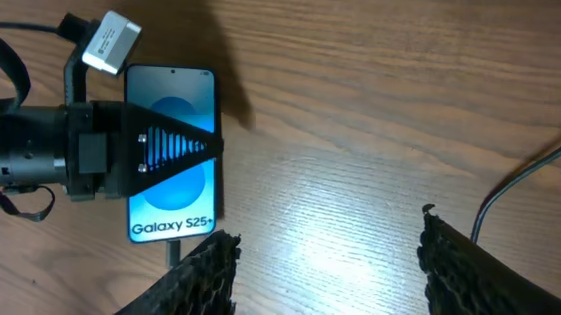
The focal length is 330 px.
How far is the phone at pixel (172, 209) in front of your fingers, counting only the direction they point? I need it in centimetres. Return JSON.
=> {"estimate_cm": 15.1}
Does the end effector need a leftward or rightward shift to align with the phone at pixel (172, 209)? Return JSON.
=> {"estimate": "left"}
